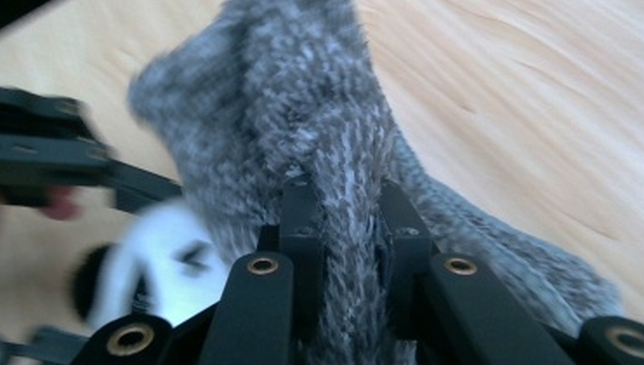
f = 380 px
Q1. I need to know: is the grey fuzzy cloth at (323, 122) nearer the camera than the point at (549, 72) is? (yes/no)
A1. yes

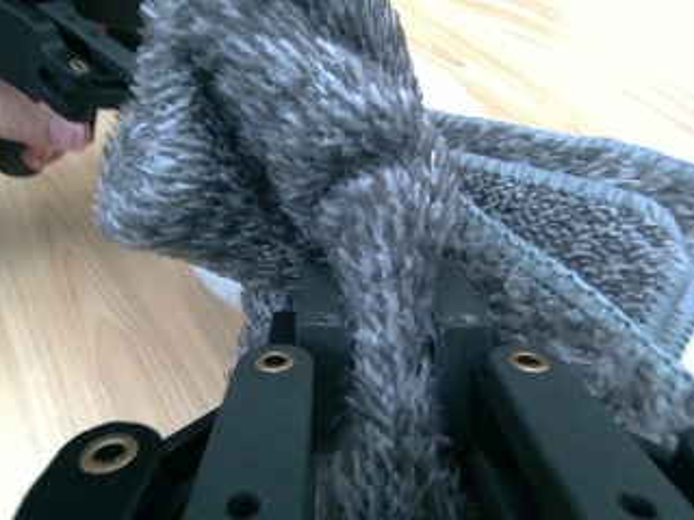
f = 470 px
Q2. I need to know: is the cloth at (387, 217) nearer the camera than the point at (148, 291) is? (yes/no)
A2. yes

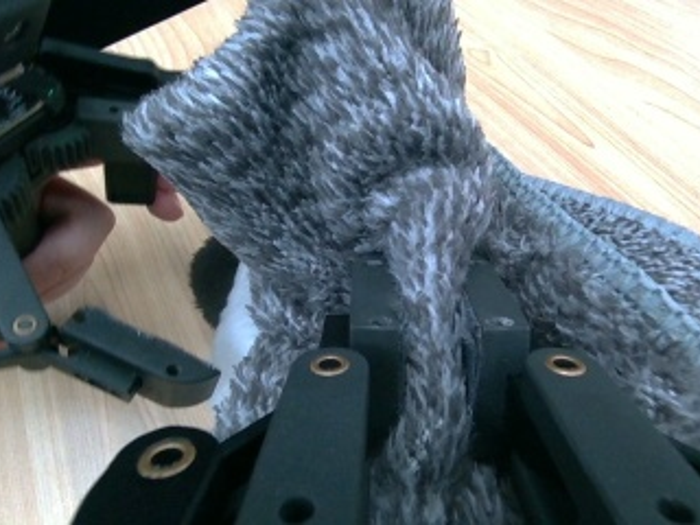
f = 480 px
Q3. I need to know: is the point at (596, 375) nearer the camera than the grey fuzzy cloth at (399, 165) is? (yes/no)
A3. yes

